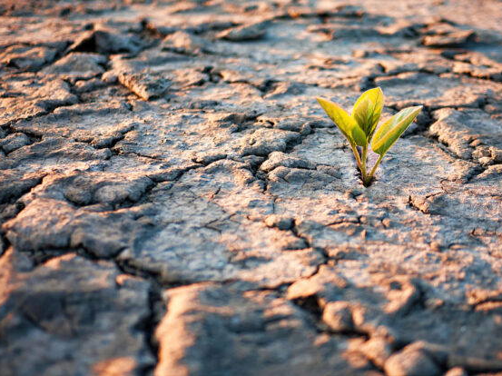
From the image, the width of the green seedling at pixel column 369, row 128 is estimated at 6 cm.
From the lens, the green leaf at pixel column 393, row 129 is about 33 cm away.
